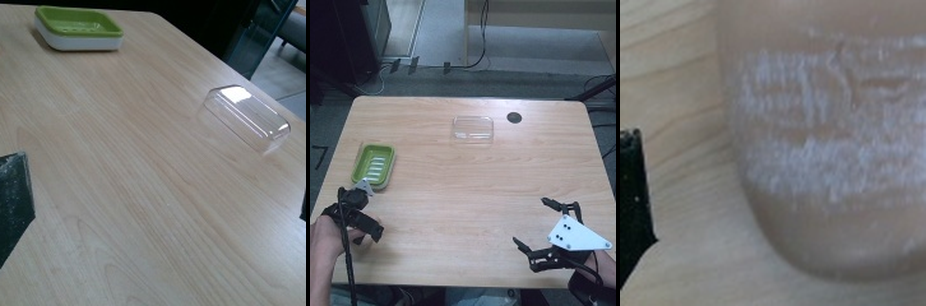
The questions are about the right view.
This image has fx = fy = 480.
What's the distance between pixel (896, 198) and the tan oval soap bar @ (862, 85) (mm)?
around 31 mm
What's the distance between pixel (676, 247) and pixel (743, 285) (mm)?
around 21 mm
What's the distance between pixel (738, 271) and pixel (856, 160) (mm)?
around 61 mm
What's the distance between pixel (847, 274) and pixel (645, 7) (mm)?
around 74 mm
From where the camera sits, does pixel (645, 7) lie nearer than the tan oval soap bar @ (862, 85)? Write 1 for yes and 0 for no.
0
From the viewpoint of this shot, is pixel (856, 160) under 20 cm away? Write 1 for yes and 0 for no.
1
